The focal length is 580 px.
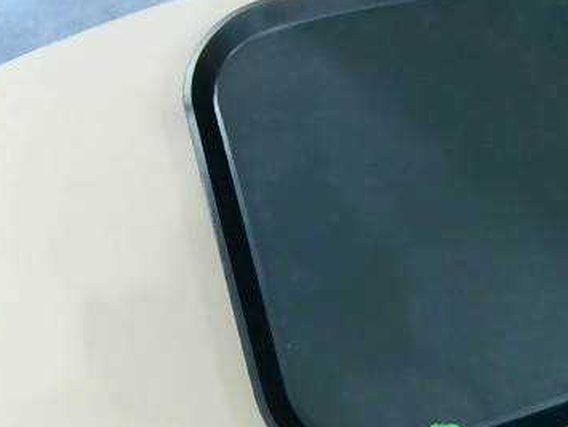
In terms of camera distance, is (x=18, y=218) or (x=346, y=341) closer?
(x=346, y=341)

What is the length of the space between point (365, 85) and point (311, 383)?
0.160 m

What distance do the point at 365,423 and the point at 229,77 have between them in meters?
0.196

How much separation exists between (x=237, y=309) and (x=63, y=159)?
0.452 ft

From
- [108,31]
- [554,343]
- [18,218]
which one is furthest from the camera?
[108,31]

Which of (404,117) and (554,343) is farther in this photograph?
(404,117)

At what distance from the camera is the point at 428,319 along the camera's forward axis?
27.2 centimetres

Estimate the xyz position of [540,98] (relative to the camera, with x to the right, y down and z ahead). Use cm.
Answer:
(14.5, -6.8, 30.5)

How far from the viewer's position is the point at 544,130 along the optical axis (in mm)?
298

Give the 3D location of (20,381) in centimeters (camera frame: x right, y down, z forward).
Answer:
(-14.1, 8.7, 27.6)

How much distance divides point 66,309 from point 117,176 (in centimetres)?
7.7

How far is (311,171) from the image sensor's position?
298 millimetres

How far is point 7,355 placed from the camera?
0.922 ft

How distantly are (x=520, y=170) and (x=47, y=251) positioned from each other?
258mm

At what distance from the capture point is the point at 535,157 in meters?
0.294

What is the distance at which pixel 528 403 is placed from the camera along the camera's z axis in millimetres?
256

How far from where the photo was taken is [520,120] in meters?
0.301

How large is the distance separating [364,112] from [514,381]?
158mm

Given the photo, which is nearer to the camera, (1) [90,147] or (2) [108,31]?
(1) [90,147]

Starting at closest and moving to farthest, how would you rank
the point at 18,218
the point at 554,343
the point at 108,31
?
1. the point at 554,343
2. the point at 18,218
3. the point at 108,31

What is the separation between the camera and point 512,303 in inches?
10.68

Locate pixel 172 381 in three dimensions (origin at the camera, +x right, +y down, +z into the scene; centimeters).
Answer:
(-5.5, 8.2, 27.3)

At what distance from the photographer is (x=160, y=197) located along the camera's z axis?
0.991ft
